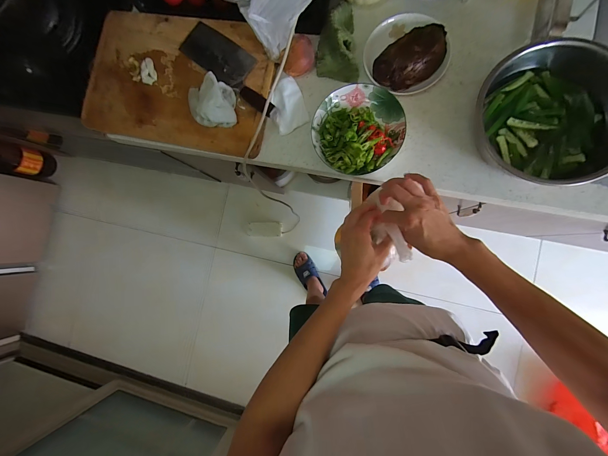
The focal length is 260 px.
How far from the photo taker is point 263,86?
613 mm

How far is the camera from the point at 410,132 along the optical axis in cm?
58.0

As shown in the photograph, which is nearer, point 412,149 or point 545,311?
point 545,311

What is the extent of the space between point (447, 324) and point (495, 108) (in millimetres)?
430

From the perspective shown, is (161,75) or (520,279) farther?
(161,75)

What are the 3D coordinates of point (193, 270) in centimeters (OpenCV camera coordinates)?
(-75.3, 29.0, 179.2)

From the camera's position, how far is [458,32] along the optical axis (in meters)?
0.580

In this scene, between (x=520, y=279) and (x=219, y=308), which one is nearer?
(x=520, y=279)

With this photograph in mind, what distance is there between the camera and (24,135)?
129.6 centimetres

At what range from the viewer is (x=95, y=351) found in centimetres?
153.6

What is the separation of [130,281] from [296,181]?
1.260 m

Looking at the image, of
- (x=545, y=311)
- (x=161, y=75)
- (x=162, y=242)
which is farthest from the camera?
(x=162, y=242)

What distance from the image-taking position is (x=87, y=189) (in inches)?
56.51

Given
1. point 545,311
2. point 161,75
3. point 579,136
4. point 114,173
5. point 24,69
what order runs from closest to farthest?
point 545,311 → point 579,136 → point 161,75 → point 24,69 → point 114,173

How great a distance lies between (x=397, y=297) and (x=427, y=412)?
35.7 cm

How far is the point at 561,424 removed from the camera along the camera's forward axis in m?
0.215

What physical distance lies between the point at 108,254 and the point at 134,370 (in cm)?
69.0

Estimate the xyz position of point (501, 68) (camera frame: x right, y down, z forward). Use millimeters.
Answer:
(358, -289, 477)

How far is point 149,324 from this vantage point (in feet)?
5.438

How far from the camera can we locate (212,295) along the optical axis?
57.10 inches

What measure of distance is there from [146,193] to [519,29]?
69.21 inches

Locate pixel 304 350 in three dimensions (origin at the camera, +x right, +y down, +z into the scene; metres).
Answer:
(0.001, 0.162, 0.348)

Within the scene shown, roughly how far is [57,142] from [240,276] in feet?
3.988
